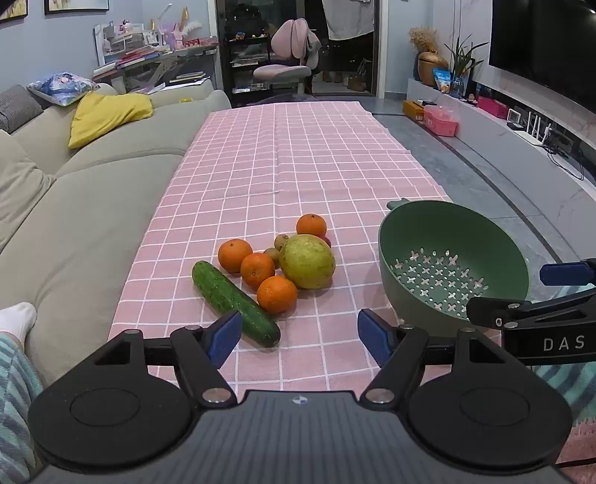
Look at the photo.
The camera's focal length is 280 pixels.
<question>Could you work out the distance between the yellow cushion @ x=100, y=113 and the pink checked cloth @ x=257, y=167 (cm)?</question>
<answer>Straight line: 102 cm.</answer>
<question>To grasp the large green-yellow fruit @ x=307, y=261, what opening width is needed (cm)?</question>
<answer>6 cm or so.</answer>
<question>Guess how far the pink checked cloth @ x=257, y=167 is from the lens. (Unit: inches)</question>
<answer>Close to 23 in.</answer>
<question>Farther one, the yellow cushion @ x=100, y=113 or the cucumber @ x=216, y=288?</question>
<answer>The yellow cushion is the farther one.</answer>
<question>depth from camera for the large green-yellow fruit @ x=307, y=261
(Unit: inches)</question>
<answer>Depth: 12 in.</answer>
